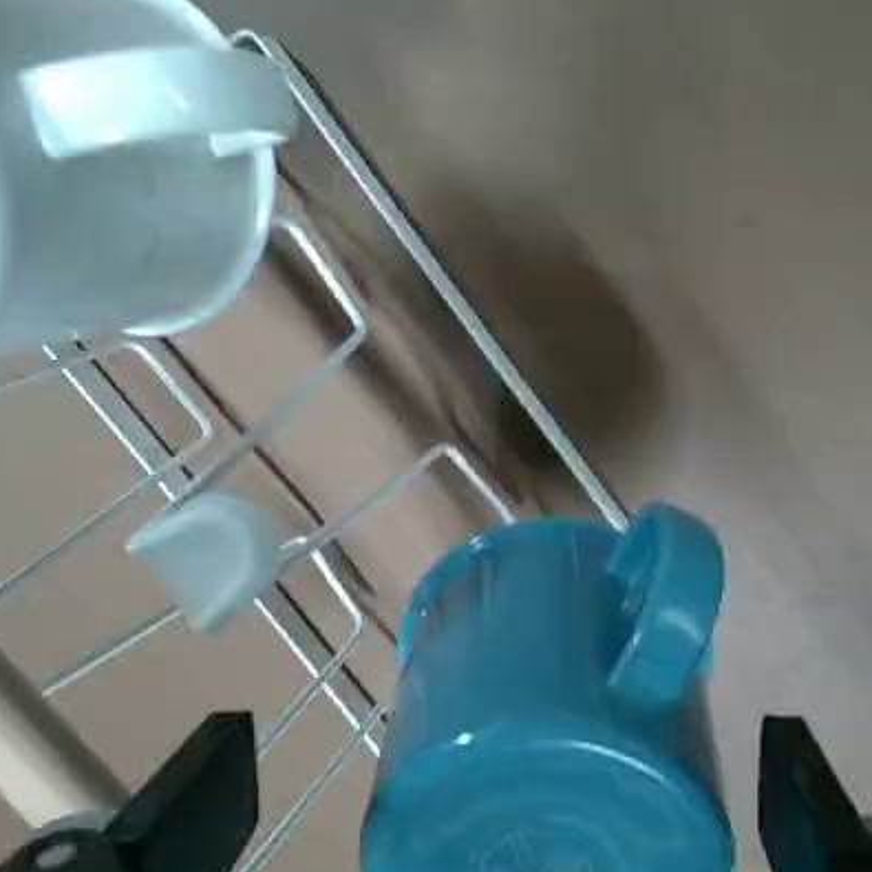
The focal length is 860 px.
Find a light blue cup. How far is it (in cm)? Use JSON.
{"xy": [555, 773], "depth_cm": 13.8}
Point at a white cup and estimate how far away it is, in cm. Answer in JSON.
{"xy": [47, 155], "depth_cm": 12.8}
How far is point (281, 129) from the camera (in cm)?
15.0
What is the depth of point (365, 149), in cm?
27.6
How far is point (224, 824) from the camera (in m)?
0.128
